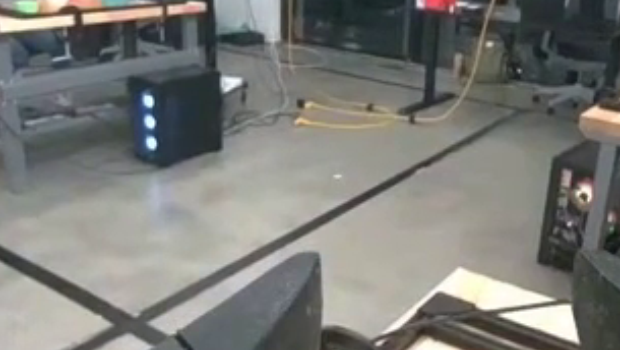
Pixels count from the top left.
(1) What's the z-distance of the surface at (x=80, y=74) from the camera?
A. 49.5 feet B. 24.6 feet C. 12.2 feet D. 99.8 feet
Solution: C
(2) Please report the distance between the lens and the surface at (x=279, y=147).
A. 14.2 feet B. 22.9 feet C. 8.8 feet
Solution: A
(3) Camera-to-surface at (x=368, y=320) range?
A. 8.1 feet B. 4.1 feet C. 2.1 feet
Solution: A
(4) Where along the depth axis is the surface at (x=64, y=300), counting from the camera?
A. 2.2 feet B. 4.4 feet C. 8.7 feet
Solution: C
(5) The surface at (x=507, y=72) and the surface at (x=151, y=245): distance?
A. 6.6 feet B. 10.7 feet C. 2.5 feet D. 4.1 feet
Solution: B
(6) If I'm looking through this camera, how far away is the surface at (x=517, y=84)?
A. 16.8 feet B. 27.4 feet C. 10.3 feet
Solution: A
